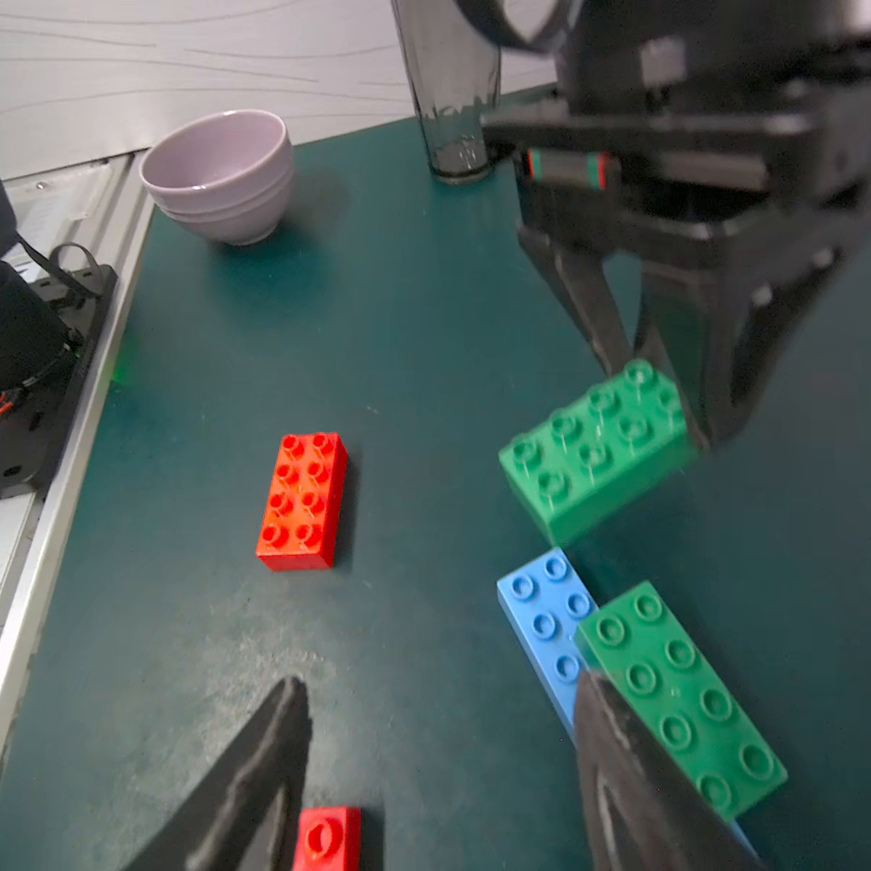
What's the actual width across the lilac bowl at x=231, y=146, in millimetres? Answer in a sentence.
The real width of the lilac bowl at x=231, y=146 is roughly 106 millimeters.
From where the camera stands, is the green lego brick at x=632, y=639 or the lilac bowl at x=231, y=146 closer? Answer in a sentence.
Of the two, the green lego brick at x=632, y=639 and the lilac bowl at x=231, y=146, the one nearest the camera is the green lego brick.
